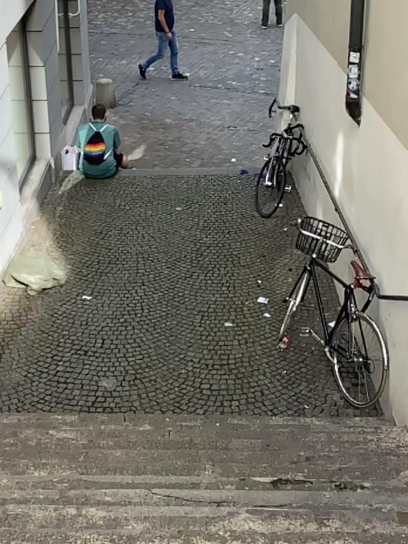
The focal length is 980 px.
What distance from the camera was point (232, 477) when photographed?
15.5ft

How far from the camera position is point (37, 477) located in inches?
185

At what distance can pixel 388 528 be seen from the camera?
378cm

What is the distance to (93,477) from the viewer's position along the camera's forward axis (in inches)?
186
